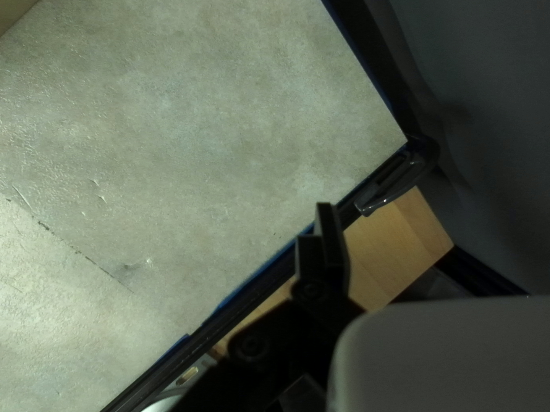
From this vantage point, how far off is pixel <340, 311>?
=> approximately 9.9 cm
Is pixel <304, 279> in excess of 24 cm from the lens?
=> no
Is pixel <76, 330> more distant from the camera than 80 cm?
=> no
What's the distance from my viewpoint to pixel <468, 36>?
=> approximately 35.8 cm
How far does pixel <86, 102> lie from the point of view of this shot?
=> approximately 32.6 cm
